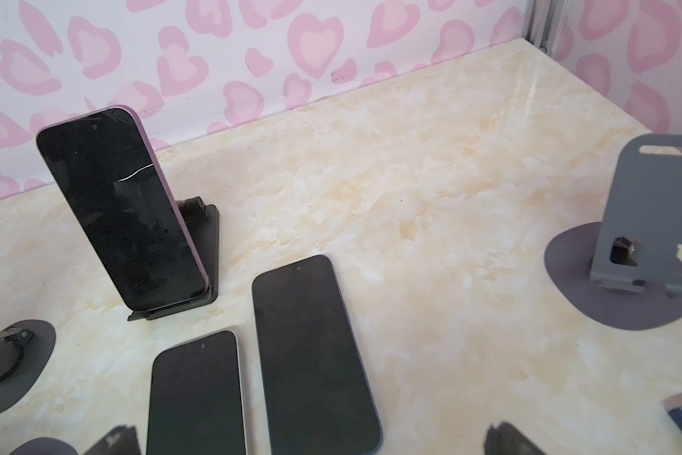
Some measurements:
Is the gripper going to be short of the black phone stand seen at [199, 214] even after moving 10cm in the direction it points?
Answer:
Yes
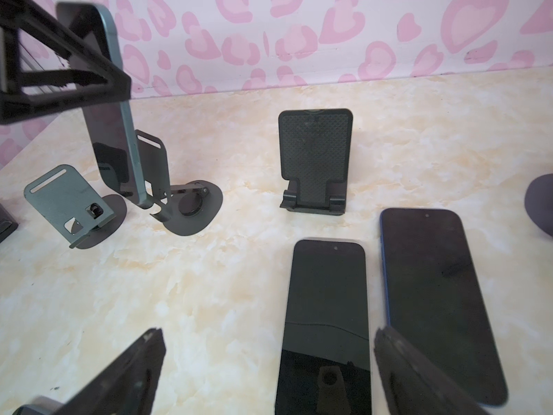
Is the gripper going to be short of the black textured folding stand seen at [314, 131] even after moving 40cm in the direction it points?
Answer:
No
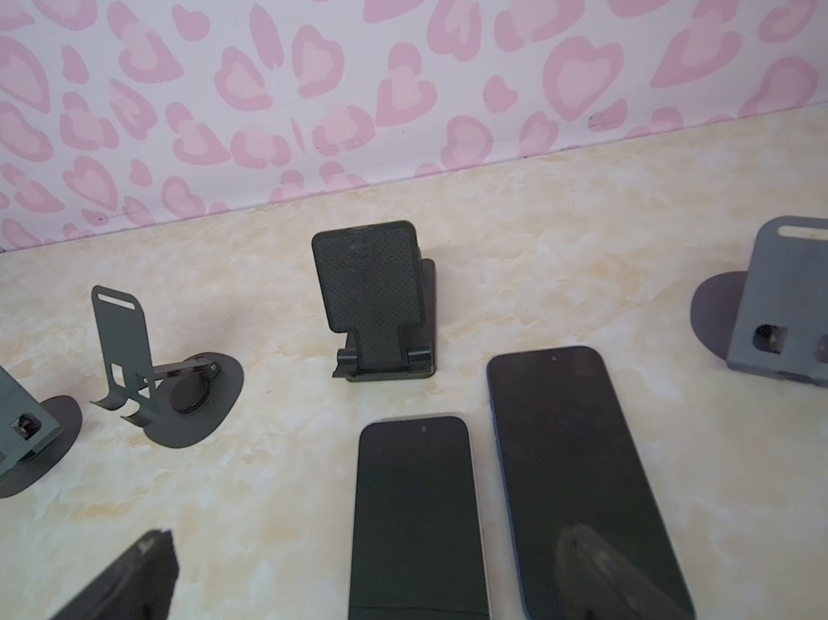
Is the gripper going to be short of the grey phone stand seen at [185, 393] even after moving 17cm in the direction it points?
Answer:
Yes
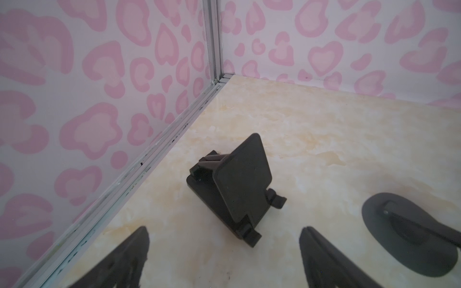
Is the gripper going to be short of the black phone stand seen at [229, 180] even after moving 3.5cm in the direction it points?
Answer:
Yes
